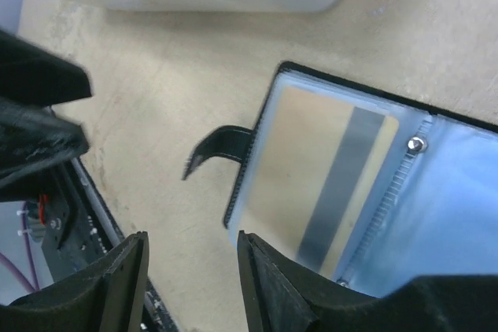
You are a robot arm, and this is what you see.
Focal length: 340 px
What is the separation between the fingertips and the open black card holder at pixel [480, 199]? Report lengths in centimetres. From the fingertips, the distance to the open black card holder at pixel [480, 199] comes to 10.6 cm.
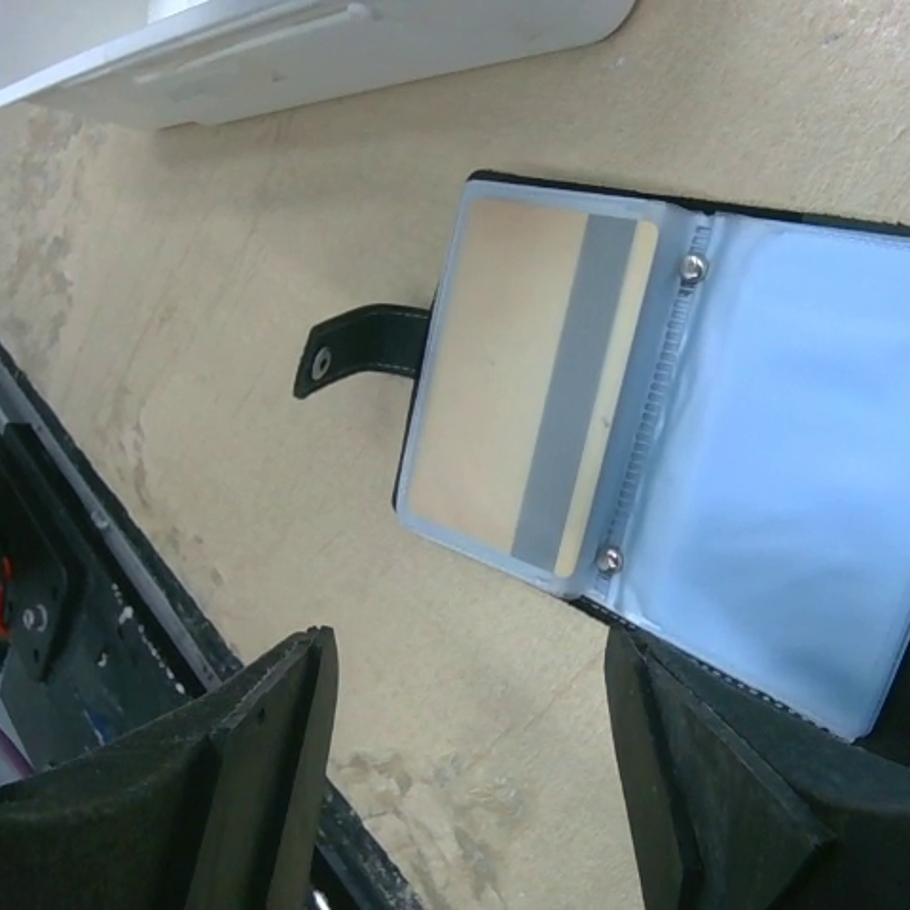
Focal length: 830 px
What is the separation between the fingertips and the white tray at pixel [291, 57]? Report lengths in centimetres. From the fingertips, the distance to the white tray at pixel [291, 57] comes to 16.9 cm.
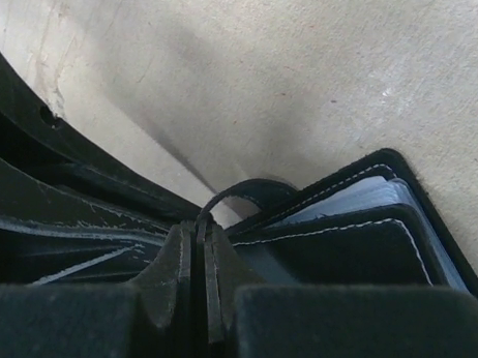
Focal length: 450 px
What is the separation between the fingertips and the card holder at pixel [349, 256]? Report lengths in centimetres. From the fingertips, the distance to the card holder at pixel [349, 256] comes to 4.9 cm.
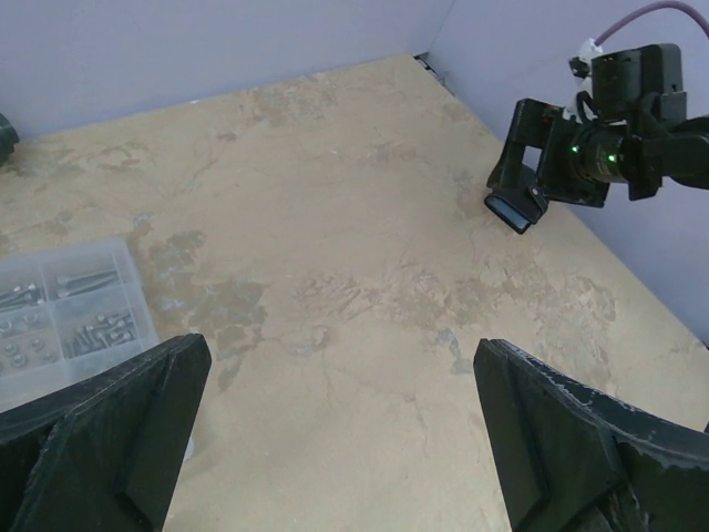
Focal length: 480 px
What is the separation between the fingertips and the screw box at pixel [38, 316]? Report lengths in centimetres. From the fingertips, the distance to the screw box at pixel [38, 316] comes to 32.8 cm.
